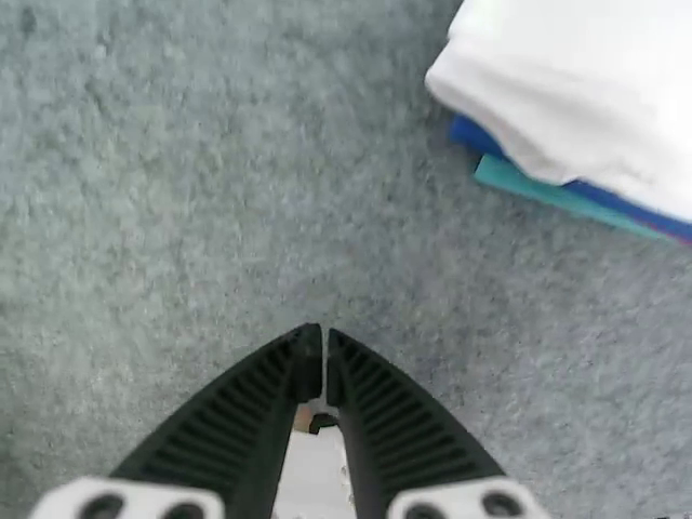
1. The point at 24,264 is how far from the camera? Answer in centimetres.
22.9
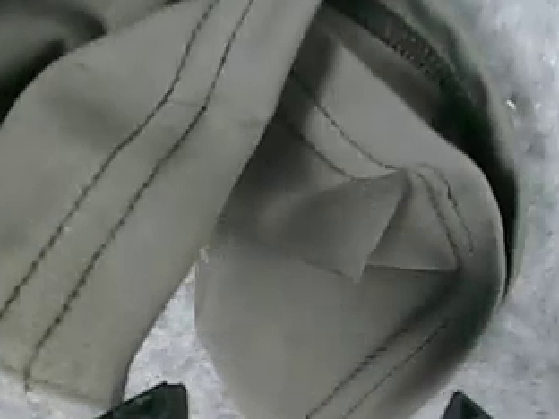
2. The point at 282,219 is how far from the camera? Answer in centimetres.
20.2
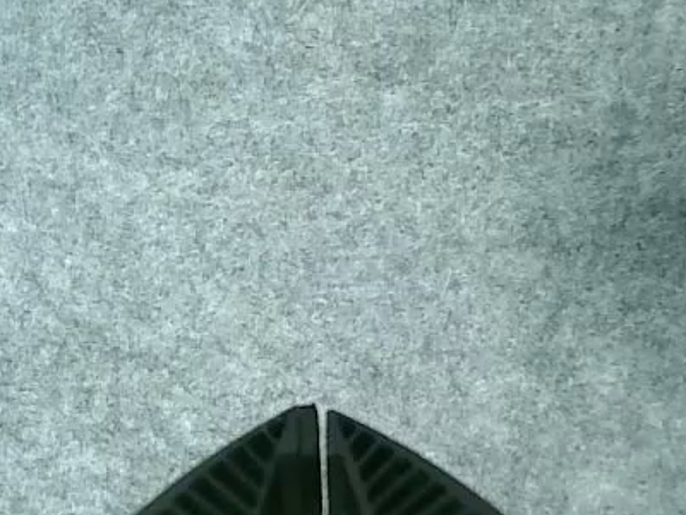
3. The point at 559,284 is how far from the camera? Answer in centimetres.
20.5
